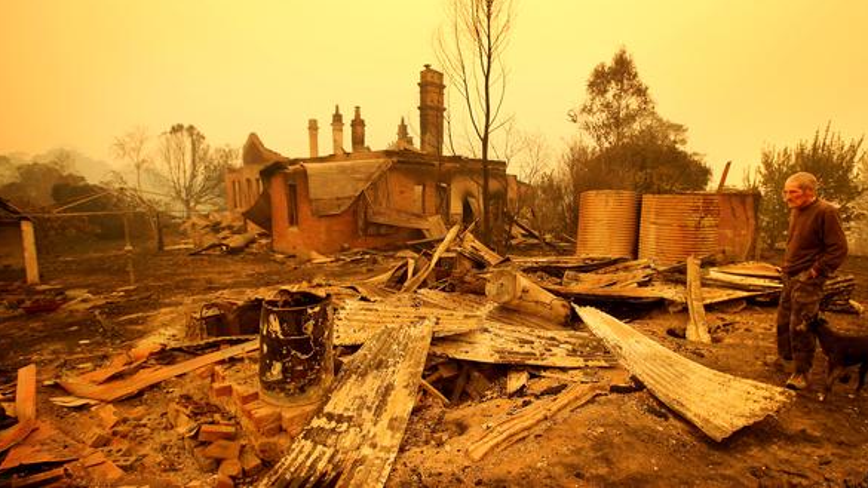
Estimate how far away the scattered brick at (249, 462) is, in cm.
299.8
